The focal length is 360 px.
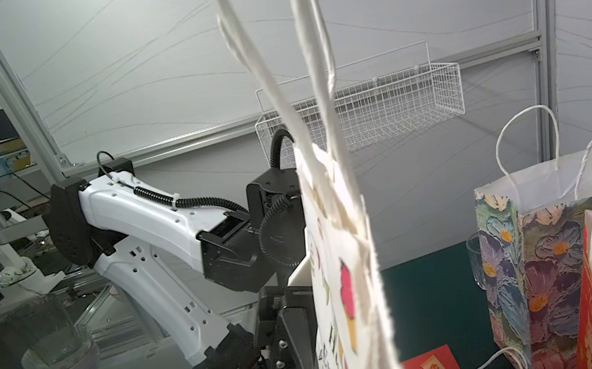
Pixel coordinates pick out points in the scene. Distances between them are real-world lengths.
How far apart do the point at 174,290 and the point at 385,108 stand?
0.53 meters

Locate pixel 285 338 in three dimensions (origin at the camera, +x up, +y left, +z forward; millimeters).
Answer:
(-116, 7, 285)

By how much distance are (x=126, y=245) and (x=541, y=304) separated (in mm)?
547

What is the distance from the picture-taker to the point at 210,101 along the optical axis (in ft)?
2.52

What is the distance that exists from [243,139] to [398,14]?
1.302 ft

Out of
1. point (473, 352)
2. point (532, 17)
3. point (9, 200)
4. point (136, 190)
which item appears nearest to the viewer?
point (136, 190)

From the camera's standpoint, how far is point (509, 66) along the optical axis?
0.76 metres

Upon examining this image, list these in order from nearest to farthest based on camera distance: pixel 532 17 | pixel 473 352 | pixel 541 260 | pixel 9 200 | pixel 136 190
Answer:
pixel 541 260
pixel 136 190
pixel 473 352
pixel 532 17
pixel 9 200

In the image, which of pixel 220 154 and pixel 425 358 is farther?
pixel 220 154

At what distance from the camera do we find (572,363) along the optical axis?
16.42 inches

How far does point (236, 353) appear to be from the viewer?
53.7cm

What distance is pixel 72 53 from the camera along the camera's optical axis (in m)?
0.75

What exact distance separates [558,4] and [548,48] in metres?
0.08

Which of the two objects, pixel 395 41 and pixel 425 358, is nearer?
pixel 425 358

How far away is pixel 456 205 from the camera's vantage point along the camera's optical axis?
823mm

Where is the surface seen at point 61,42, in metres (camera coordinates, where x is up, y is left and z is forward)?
(0.226, 0.400, 0.745)

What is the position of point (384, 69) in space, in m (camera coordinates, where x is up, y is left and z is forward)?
(0.225, -0.192, 0.763)

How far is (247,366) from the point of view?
54.9 centimetres

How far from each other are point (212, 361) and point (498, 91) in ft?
2.54

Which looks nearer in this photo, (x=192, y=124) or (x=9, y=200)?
(x=192, y=124)

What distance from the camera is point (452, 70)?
0.70m

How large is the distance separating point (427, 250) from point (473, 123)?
306 mm

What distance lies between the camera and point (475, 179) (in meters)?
0.81
